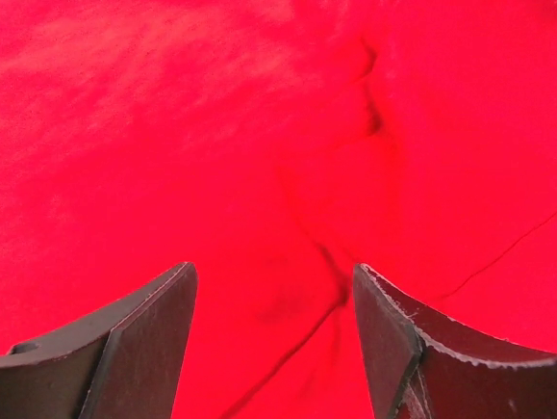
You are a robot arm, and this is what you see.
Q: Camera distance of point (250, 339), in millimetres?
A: 213 millimetres
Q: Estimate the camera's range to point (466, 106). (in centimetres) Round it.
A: 23 centimetres
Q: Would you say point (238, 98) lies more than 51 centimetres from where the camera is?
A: no
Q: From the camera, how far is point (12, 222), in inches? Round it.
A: 8 inches
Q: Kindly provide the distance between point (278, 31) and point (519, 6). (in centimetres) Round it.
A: 15 centimetres
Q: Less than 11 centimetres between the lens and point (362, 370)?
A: no
